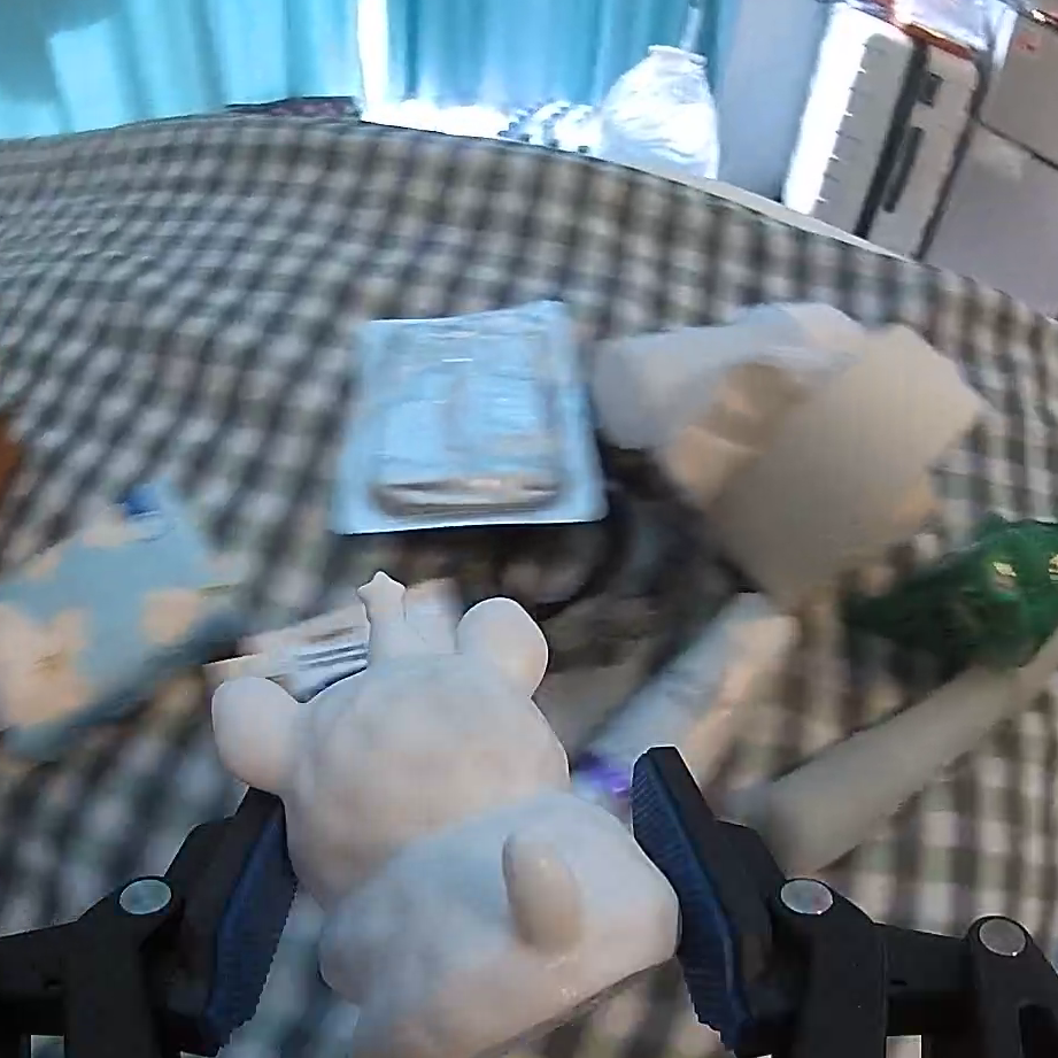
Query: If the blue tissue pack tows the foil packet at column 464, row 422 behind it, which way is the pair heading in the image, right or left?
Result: left
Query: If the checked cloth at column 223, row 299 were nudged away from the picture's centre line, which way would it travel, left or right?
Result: left
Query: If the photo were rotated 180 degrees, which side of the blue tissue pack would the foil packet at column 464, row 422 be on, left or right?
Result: left
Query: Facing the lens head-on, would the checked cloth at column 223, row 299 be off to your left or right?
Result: right
